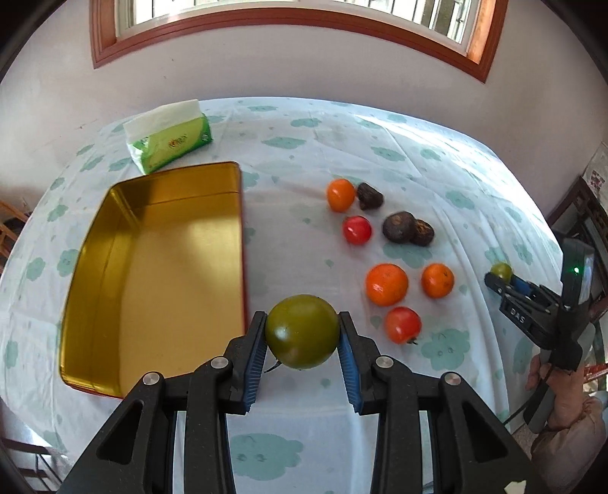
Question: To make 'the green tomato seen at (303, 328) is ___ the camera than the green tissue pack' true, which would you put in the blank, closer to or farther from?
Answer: closer to

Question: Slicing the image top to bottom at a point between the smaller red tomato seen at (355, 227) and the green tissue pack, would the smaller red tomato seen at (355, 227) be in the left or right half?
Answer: right

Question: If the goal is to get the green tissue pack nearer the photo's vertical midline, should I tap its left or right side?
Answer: left

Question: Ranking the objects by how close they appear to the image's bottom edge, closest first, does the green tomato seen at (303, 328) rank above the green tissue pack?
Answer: yes

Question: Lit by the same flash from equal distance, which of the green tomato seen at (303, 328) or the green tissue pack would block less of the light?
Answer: the green tomato

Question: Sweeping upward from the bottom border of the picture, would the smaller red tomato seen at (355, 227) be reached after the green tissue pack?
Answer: no

